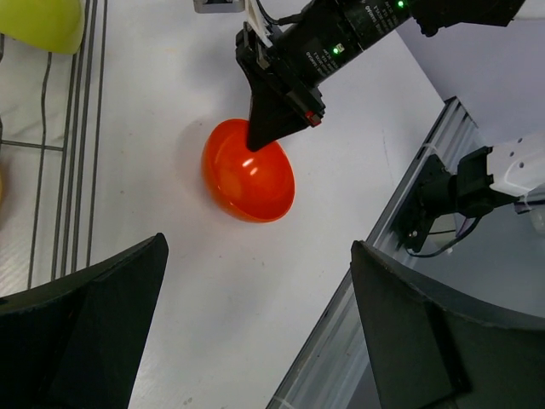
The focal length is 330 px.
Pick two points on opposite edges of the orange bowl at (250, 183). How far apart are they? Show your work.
Real size ≈ 11.0 cm
Edge pixels: (206, 144), (291, 205)
Size in the image = √((291 − 206)² + (205 − 144)²) = 105 px
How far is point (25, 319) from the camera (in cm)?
6.5
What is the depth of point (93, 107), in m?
0.34
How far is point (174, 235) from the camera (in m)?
0.36
